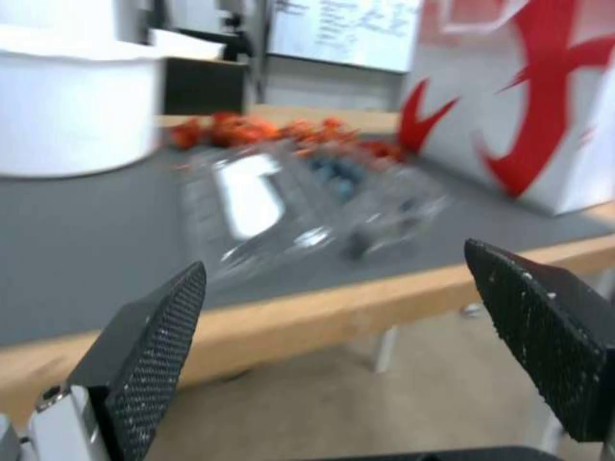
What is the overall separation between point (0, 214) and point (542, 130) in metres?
0.579

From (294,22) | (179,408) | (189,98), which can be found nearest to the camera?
(189,98)

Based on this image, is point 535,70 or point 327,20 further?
point 327,20

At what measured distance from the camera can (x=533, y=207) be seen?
0.381m

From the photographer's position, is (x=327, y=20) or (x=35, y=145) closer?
(x=35, y=145)

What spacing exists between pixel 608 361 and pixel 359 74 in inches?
125.84

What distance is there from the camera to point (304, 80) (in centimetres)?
282.2

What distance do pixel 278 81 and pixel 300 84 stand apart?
0.681 feet

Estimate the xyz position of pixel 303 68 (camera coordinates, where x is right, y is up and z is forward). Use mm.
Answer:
(-28, 1110, 2784)

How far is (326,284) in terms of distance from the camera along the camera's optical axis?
21.4 cm

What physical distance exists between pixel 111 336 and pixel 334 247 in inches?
7.37

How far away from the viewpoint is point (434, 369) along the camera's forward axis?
1.278m

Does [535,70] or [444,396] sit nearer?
[535,70]

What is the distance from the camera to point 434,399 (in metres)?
1.165

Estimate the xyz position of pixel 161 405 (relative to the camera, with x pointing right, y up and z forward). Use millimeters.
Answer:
(-40, -36, 85)

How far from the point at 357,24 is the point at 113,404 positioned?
9.239 ft

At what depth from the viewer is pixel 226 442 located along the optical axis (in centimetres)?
96.4

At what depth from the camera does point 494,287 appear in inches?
3.97

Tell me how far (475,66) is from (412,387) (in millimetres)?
977

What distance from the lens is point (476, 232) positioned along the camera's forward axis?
0.999 feet

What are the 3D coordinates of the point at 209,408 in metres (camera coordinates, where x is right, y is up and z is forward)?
(-0.330, -0.444, 1.043)

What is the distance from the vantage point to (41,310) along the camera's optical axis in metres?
0.169

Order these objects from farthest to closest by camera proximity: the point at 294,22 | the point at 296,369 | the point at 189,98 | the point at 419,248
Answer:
1. the point at 294,22
2. the point at 296,369
3. the point at 189,98
4. the point at 419,248
